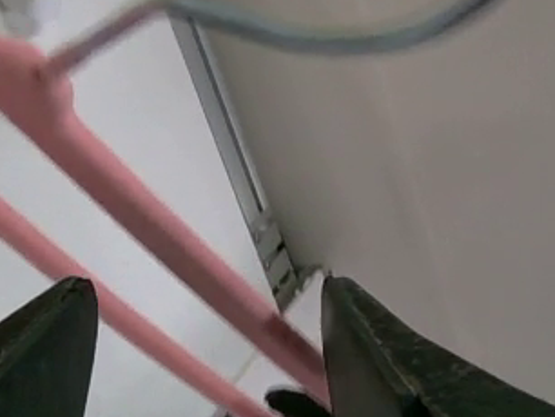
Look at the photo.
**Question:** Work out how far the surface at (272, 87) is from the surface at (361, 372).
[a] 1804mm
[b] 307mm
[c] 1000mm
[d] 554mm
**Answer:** [d]

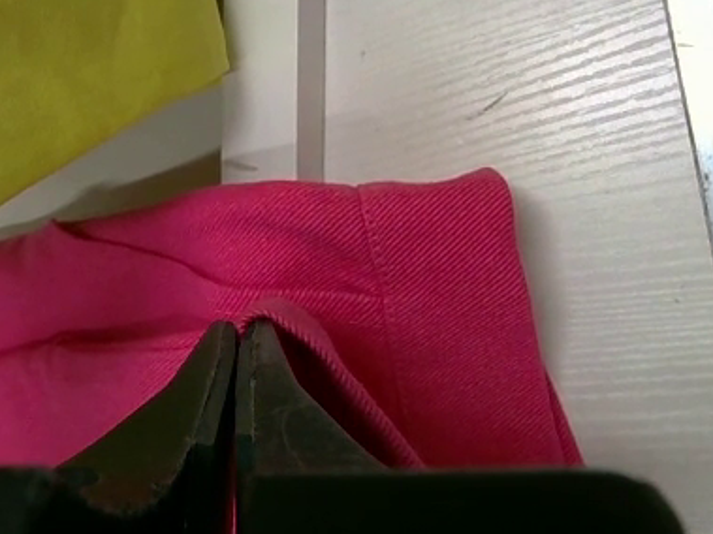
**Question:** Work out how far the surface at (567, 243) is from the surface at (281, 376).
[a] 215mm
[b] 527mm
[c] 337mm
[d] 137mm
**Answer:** [d]

